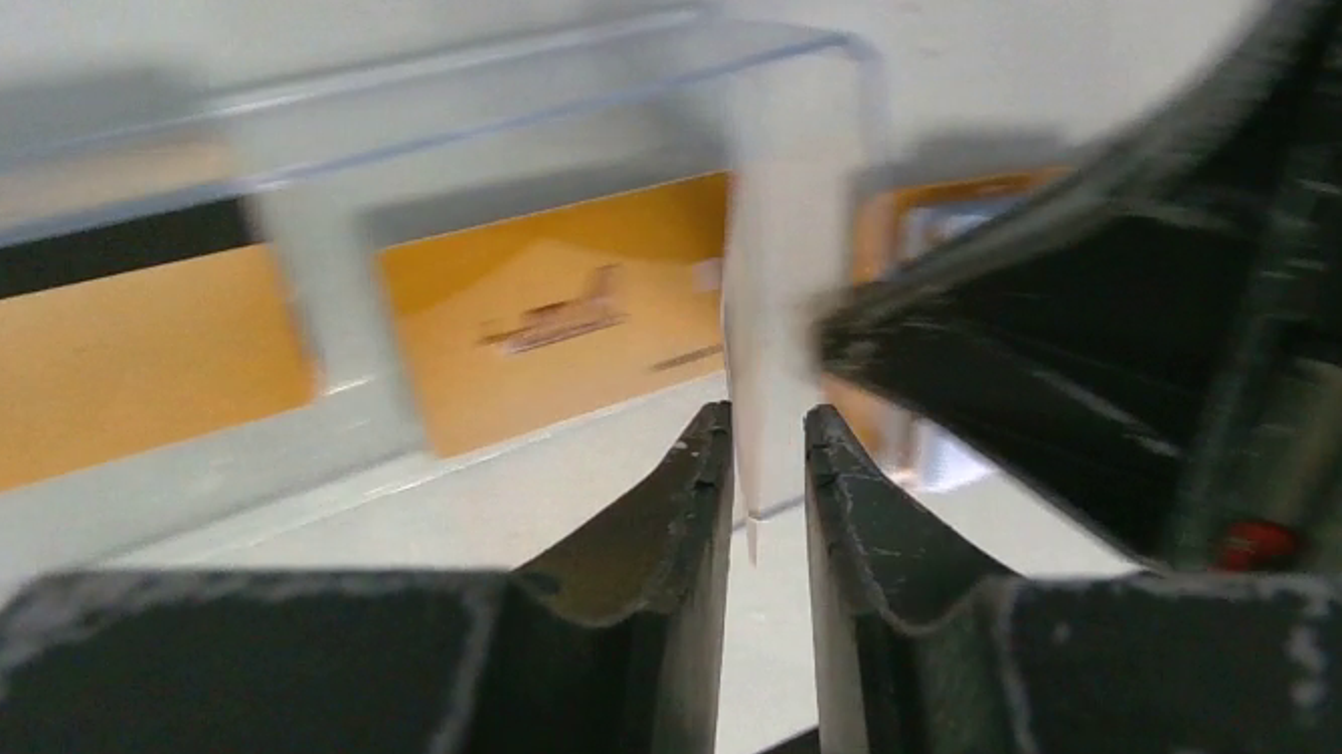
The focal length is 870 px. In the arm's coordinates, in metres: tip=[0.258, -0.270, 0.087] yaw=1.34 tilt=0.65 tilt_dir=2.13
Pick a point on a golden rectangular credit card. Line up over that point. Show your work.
Golden rectangular credit card: pixel (556, 302)
Going straight down, the gripper lands at: (620, 276)
Gap right in the image ≈ -0.017 m
Gap up in the image ≈ -0.003 m
Image right, in the arm's axes = (cos(yaw), sin(yaw)) = (cos(1.34), sin(1.34)) = (0.229, 0.973)
Image up, in the arm's axes = (-sin(yaw), cos(yaw)) = (-0.973, 0.229)
Move = gap right × image right + gap up × image up = -0.017 × (0.229, 0.973) + (-0.003) × (-0.973, 0.229) = (-0.001, -0.017) m
Goal = tip + move = (0.258, -0.270) + (-0.001, -0.017) = (0.257, -0.287) m
Distance to move = √((-0.001)² + (-0.017)²) = 0.017 m
Lined up to begin with (within 0.02 m)? 0.017 < 0.02, so yes
